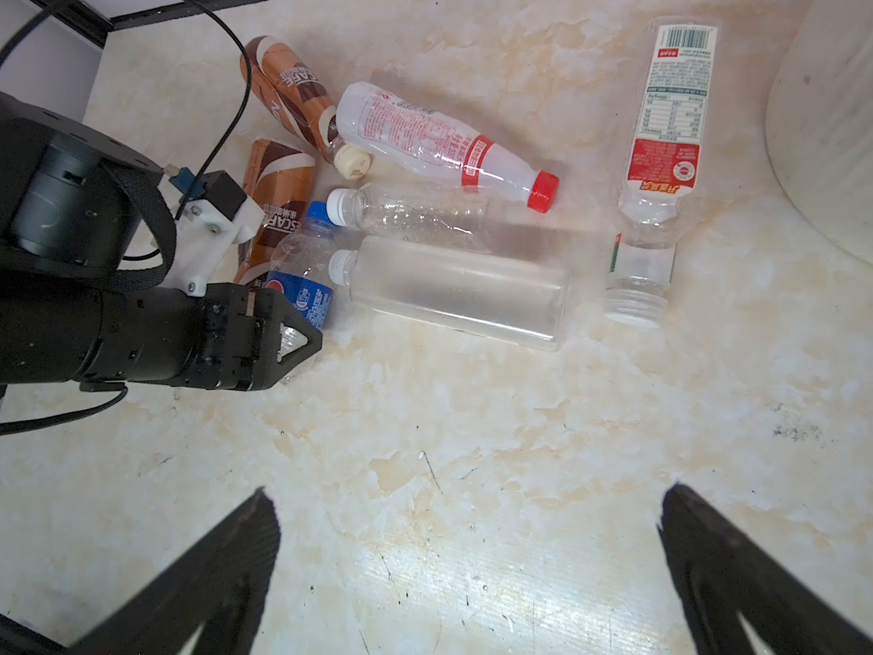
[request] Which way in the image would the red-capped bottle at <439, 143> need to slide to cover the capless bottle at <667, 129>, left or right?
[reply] right
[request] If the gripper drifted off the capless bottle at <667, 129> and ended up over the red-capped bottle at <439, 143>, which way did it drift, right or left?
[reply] left
